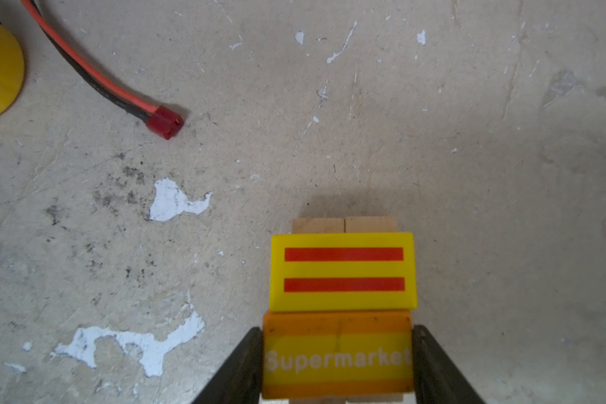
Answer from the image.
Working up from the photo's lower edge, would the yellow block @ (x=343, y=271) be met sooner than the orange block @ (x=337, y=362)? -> No.
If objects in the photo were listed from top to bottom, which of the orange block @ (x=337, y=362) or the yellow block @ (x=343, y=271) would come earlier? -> The yellow block.
